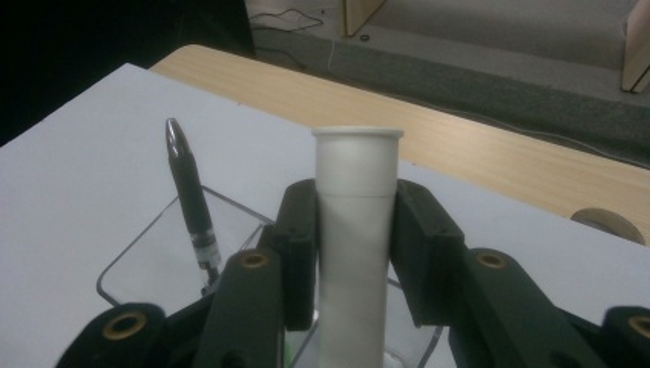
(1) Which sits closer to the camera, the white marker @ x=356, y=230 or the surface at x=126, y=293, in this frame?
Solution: white marker @ x=356, y=230
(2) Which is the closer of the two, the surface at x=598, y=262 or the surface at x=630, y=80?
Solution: surface at x=598, y=262
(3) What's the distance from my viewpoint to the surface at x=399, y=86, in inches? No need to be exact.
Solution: 56
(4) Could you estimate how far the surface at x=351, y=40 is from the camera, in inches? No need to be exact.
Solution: 66
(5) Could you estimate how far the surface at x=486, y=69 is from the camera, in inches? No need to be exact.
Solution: 57
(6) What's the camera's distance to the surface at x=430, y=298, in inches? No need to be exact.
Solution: 3
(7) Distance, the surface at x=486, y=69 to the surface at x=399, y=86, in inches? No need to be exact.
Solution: 15
